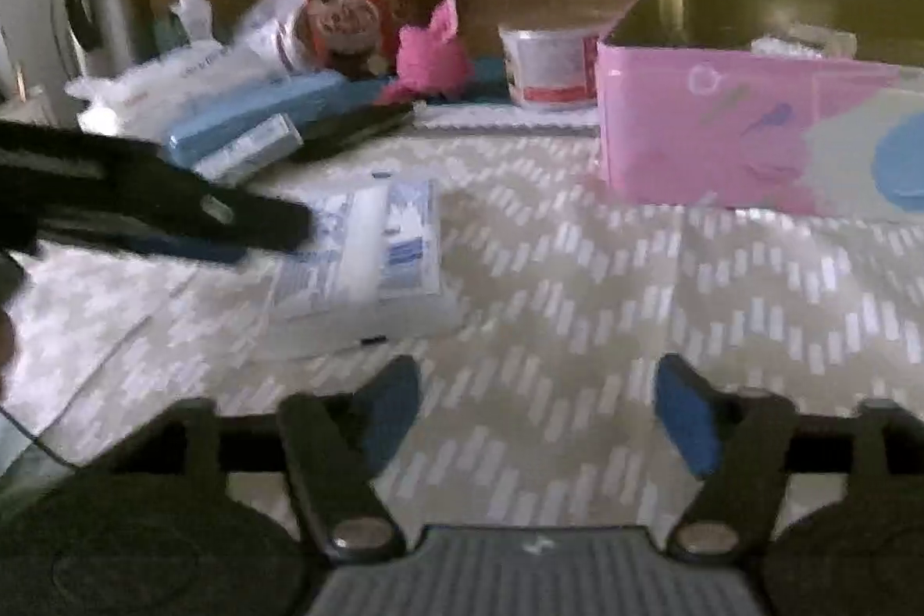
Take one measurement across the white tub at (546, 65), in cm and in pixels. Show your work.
Actual size ≈ 4.9 cm
Edge pixels: (551, 30), (554, 106)
Apparent size = √((554 - 551)² + (106 - 30)²) = 76 px
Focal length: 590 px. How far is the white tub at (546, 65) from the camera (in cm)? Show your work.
Distance = focal length × actual size / apparent size = 590 × 4.9 / 76 = 38.0 cm
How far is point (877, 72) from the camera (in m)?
0.191
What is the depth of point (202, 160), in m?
0.347
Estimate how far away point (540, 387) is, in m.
0.174
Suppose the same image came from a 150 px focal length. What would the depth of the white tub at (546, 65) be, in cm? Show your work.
Distance = focal length × actual size / apparent size = 150 × 4.9 / 76 = 9.7 cm
